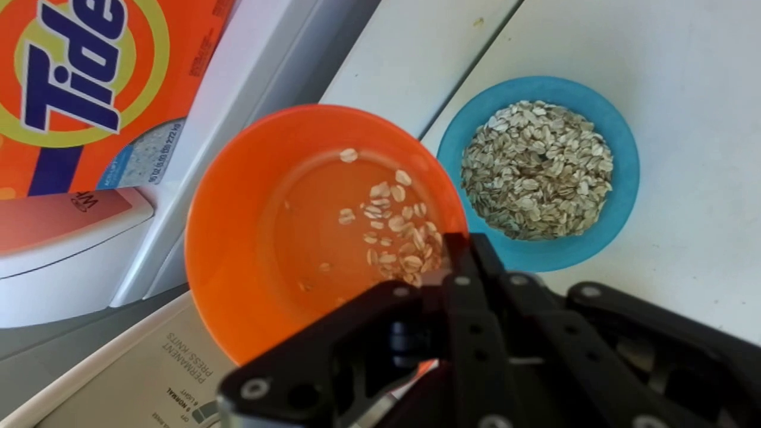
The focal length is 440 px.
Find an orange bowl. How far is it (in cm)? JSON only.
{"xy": [237, 232], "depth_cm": 19.7}
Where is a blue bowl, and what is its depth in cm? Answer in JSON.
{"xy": [621, 195], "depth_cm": 26.6}
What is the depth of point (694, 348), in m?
0.097
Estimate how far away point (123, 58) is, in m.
0.309
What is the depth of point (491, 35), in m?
0.308
